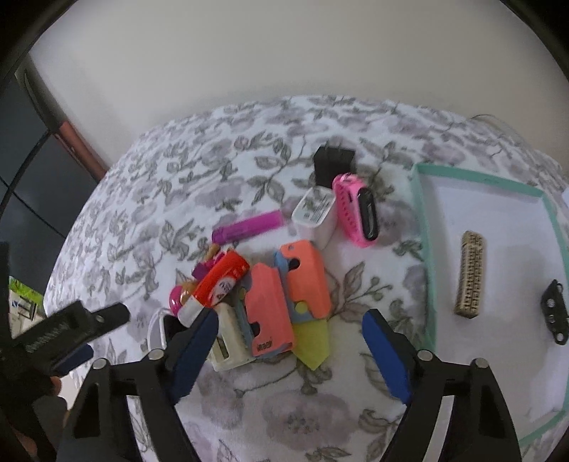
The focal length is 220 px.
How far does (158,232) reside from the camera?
10.89 inches

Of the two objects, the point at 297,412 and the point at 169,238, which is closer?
the point at 297,412

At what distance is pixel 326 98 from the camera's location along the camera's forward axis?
1.157 ft

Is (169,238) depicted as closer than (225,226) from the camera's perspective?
No

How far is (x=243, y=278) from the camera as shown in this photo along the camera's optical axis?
18.5 cm

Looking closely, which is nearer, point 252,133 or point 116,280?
point 116,280

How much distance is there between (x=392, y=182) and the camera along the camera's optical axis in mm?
225

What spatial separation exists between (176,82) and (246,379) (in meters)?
0.716

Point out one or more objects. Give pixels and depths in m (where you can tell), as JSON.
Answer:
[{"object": "black plug", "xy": [333, 164], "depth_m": 0.193}, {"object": "beige bar", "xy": [470, 274], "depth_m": 0.141}, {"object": "floral bedcover", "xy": [249, 160], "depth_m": 0.301}, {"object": "pink band", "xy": [356, 210]}, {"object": "white charger", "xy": [317, 213], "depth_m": 0.178}, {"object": "red-and-white tube", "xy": [221, 281], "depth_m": 0.168}]

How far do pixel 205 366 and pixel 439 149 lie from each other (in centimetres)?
39.4

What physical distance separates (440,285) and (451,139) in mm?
248

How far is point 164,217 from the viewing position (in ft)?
0.936

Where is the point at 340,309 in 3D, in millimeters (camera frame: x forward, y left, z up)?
(177, -44, -49)

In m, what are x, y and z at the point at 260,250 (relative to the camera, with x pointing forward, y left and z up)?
(0.223, 0.029, 0.000)

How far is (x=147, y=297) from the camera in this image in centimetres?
22.9

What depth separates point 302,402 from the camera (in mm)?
147

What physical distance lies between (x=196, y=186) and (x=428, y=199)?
1.034 ft

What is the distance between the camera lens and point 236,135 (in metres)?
0.351
